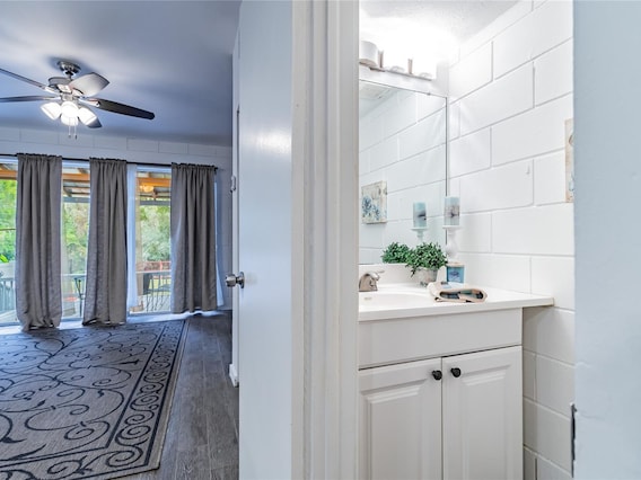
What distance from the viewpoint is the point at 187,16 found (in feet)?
6.82

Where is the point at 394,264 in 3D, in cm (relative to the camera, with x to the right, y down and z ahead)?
(40, 13, 184)

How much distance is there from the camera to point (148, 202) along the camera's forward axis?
4744 millimetres

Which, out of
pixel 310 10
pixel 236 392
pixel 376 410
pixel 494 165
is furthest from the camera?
pixel 236 392

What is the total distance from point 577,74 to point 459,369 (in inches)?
40.9

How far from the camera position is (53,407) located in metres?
2.09

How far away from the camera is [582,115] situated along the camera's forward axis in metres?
0.26

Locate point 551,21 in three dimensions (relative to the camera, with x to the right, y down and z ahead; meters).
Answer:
(0.91, -0.86, 1.34)

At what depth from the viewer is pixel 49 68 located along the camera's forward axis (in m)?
2.71

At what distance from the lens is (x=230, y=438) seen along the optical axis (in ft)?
5.86

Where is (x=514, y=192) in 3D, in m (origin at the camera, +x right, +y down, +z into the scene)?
(0.86, -0.21, 1.50)

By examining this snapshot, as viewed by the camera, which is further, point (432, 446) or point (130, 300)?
point (130, 300)

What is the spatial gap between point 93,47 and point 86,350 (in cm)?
253

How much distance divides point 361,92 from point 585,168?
1.70 metres

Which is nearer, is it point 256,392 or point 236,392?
point 256,392

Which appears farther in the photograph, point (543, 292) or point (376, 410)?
point (543, 292)

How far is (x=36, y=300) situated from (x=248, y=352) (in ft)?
13.5

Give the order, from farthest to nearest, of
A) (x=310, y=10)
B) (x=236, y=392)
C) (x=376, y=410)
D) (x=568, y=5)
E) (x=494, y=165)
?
(x=236, y=392)
(x=494, y=165)
(x=568, y=5)
(x=376, y=410)
(x=310, y=10)

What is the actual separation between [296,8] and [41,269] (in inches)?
183

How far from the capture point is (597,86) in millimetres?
244

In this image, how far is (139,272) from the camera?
4608mm

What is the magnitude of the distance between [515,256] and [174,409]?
207cm

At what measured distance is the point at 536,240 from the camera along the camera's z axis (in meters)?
1.40
